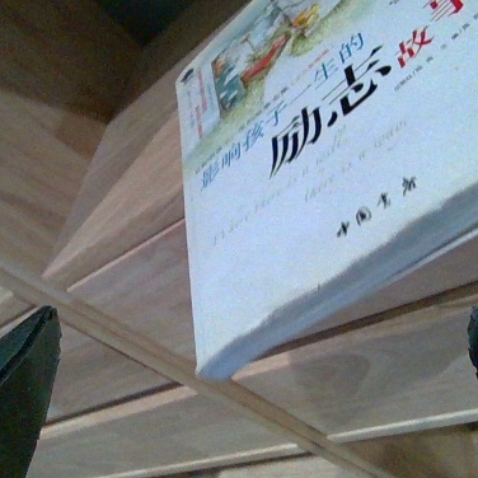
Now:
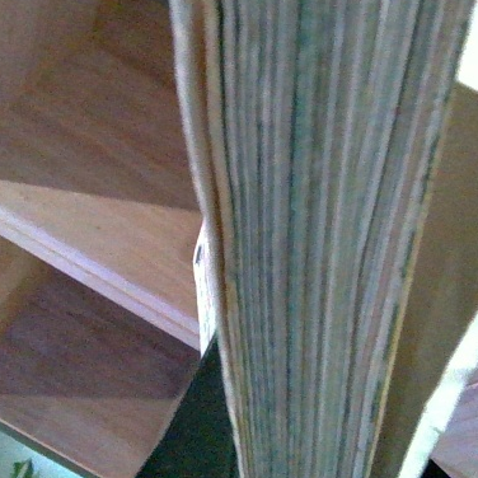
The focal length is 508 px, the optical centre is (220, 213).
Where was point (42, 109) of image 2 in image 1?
out of view
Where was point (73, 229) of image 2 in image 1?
out of view
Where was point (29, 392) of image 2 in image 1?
out of view
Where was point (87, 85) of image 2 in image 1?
out of view
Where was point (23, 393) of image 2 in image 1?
out of view
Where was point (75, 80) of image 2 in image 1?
out of view
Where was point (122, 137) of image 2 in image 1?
out of view
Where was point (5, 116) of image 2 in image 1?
out of view
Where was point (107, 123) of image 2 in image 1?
out of view
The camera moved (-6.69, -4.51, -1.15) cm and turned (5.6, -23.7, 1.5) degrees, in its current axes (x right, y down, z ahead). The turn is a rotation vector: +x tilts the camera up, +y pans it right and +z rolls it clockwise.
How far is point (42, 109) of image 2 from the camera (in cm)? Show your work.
Same point in image 1: out of view, so can't triangulate
Depth by eye ≈ 42.2 cm
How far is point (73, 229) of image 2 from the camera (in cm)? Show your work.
Same point in image 1: out of view, so can't triangulate
Depth by eye ≈ 37.7 cm
